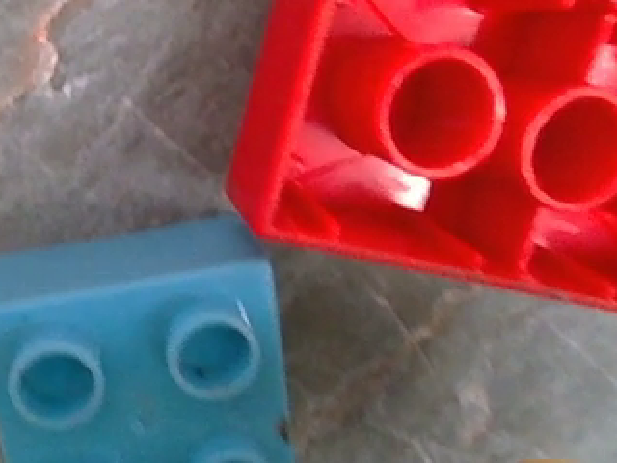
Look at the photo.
How far are the spot at (213, 161) and the spot at (498, 315) from each other?
[A] 0.5 in [B] 1.8 in [C] 3.6 in [D] 0.9 in
B

How far is the spot at (446, 16) located from the spot at (284, 186)?
[A] 1.3 in [B] 2.2 in [C] 0.7 in
A

is the spot at (284, 186) closer than 1 in to the camera
[A] Yes [B] No
B

The spot at (446, 16) is how far from the camera?
[A] 1.1 in [B] 3.7 in [C] 2.0 in
B

Camera-to-spot at (434, 309) range?
[A] 7.4 in [B] 12.9 in [C] 4.3 in
C

